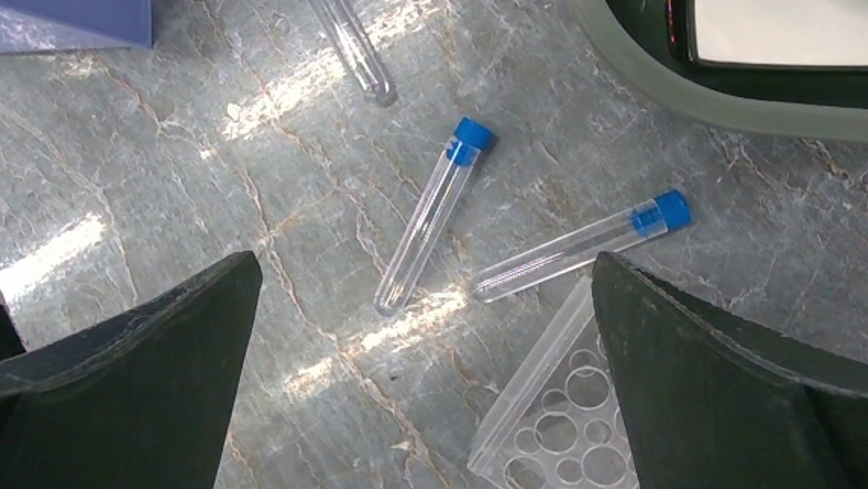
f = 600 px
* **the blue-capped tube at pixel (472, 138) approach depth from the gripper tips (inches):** 3.1
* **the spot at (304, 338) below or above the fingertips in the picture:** below
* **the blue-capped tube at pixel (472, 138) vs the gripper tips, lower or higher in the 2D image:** higher
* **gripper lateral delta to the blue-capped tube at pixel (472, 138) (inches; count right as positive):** 0.7
